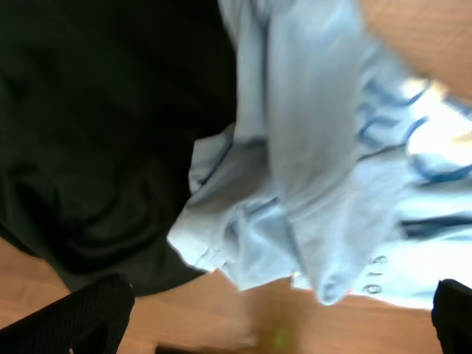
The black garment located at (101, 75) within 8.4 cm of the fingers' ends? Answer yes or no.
no
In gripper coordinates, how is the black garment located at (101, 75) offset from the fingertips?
left by 11.4 cm, up by 4.2 cm, forward by 13.7 cm
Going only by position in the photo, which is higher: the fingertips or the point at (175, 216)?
the point at (175, 216)
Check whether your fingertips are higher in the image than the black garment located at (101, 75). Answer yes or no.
no
